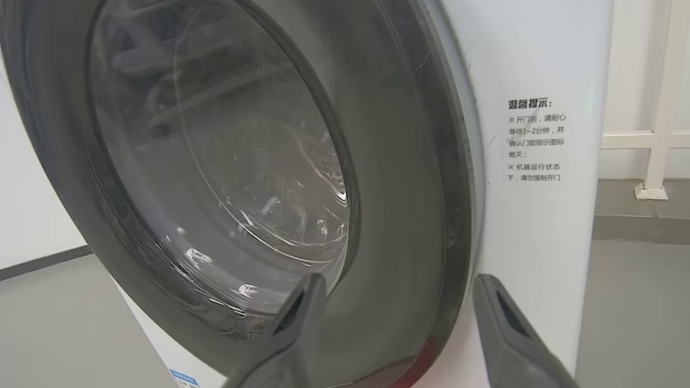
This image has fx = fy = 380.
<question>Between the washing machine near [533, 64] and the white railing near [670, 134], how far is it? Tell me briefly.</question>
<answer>Just about 36.1 inches.</answer>
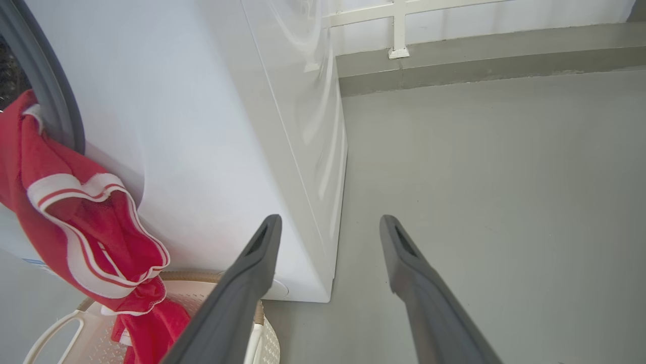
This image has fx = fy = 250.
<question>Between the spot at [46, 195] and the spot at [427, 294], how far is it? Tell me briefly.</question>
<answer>Just about 10.9 inches.</answer>
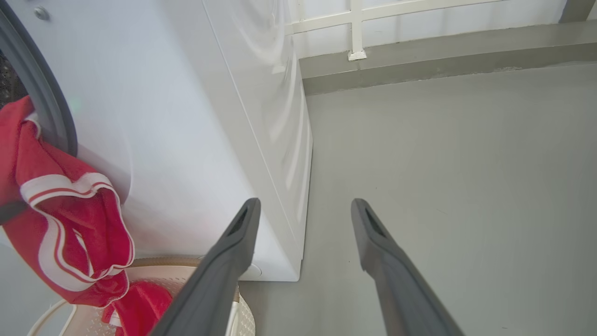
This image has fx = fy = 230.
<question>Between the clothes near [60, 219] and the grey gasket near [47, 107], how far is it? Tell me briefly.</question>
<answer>Just about 4.5 inches.</answer>
